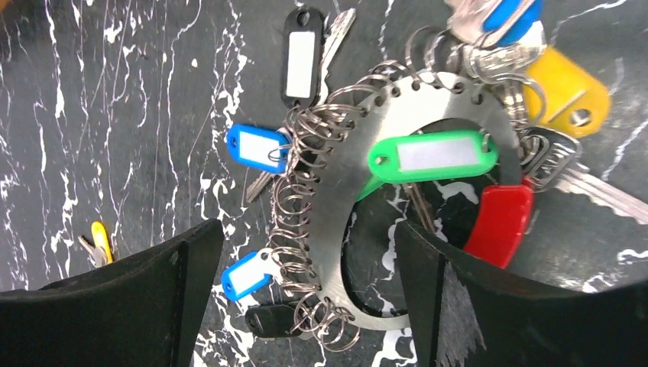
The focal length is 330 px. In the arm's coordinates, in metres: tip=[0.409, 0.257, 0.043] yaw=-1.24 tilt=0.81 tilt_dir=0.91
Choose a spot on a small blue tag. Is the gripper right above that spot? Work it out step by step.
Small blue tag: pixel (257, 145)
Where the gripper would land: (323, 217)
Error right in the image ≈ -0.043 m
Error up in the image ≈ 0.033 m
Image right, in the arm's axes = (cos(yaw), sin(yaw)) = (cos(-1.24), sin(-1.24)) = (0.325, -0.946)
Image up, in the arm's axes = (-sin(yaw), cos(yaw)) = (0.946, 0.325)
Move = error right * image right + error up * image up = -0.043 * (0.325, -0.946) + 0.033 * (0.946, 0.325) = (0.017, 0.051) m
Goal = tip + move = (0.409, 0.257) + (0.017, 0.051) = (0.426, 0.308) m
Distance to move = sqrt(0.017^2 + 0.051^2) = 0.054 m
Lined up (within 0.02 m)? 0.054 >= 0.02, so no
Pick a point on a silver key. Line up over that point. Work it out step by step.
Silver key: pixel (343, 22)
Where the gripper would land: (323, 217)
Error right in the image ≈ 0.005 m
Error up in the image ≈ 0.089 m
Image right, in the arm's axes = (cos(yaw), sin(yaw)) = (cos(-1.24), sin(-1.24)) = (0.325, -0.946)
Image up, in the arm's axes = (-sin(yaw), cos(yaw)) = (0.946, 0.325)
Move = error right * image right + error up * image up = 0.005 * (0.325, -0.946) + 0.089 * (0.946, 0.325) = (0.086, 0.024) m
Goal = tip + move = (0.409, 0.257) + (0.086, 0.024) = (0.495, 0.281) m
Distance to move = sqrt(0.086^2 + 0.024^2) = 0.089 m
Lined up already (within 0.02 m)? 0.089 >= 0.02, so no
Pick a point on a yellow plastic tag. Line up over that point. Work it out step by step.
Yellow plastic tag: pixel (579, 101)
Where the gripper would land: (323, 217)
Error right in the image ≈ 0.096 m
Error up in the image ≈ 0.054 m
Image right, in the arm's axes = (cos(yaw), sin(yaw)) = (cos(-1.24), sin(-1.24)) = (0.325, -0.946)
Image up, in the arm's axes = (-sin(yaw), cos(yaw)) = (0.946, 0.325)
Move = error right * image right + error up * image up = 0.096 * (0.325, -0.946) + 0.054 * (0.946, 0.325) = (0.082, -0.073) m
Goal = tip + move = (0.409, 0.257) + (0.082, -0.073) = (0.491, 0.184) m
Distance to move = sqrt(0.082^2 + (-0.073)^2) = 0.110 m
Lined up already (within 0.02 m)? 0.110 >= 0.02, so no
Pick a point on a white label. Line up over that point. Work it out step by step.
White label: pixel (300, 38)
Where the gripper would land: (323, 217)
Error right in the image ≈ -0.016 m
Error up in the image ≈ 0.085 m
Image right, in the arm's axes = (cos(yaw), sin(yaw)) = (cos(-1.24), sin(-1.24)) = (0.325, -0.946)
Image up, in the arm's axes = (-sin(yaw), cos(yaw)) = (0.946, 0.325)
Move = error right * image right + error up * image up = -0.016 * (0.325, -0.946) + 0.085 * (0.946, 0.325) = (0.075, 0.043) m
Goal = tip + move = (0.409, 0.257) + (0.075, 0.043) = (0.484, 0.300) m
Distance to move = sqrt(0.075^2 + 0.043^2) = 0.086 m
Lined up already (within 0.02 m)? 0.086 >= 0.02, so no
